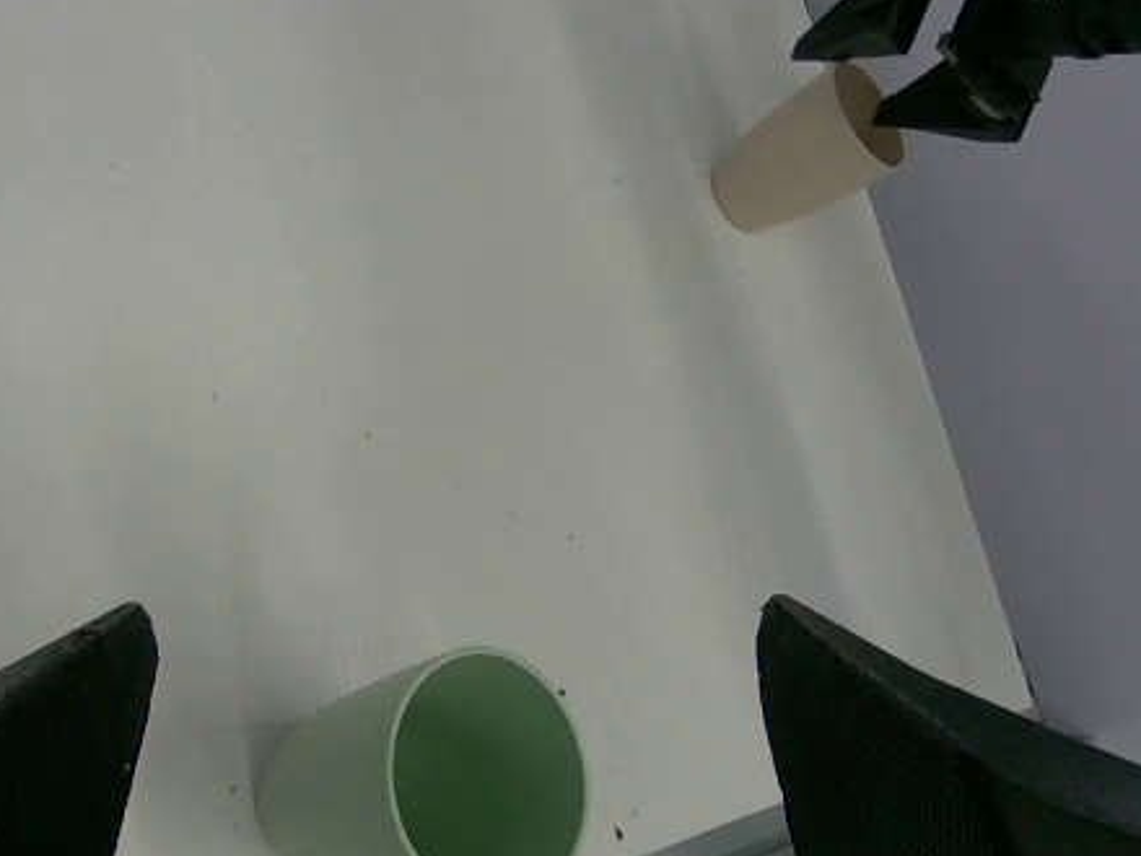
(1) Looking at this photo, which side of the mint cup seen at (431, 789) holds the beige cup seen at (818, 151), right or left?
Solution: right
(2) Which fits the blank to make this true, closer to or farther from: 'the mint cup seen at (431, 789) is ___ the camera than the beige cup seen at (818, 151)'?
Solution: closer to
(3) If the mint cup seen at (431, 789) and the beige cup seen at (818, 151) exchange spots in this image, where does the beige cup seen at (818, 151) sit relative to the mint cup seen at (431, 789), left or right?
Solution: left
